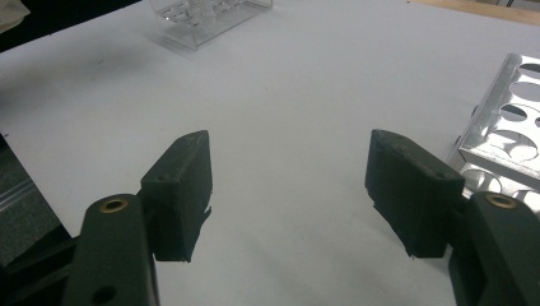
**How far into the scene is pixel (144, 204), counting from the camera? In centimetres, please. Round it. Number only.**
7

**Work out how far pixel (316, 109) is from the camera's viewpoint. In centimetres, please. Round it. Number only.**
26

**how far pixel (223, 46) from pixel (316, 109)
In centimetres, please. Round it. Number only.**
17

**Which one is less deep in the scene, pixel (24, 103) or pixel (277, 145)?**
pixel (277, 145)

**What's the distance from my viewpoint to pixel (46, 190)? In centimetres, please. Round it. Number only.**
22

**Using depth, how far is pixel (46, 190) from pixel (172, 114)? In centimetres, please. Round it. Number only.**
12

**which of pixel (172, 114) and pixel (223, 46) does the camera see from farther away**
pixel (223, 46)

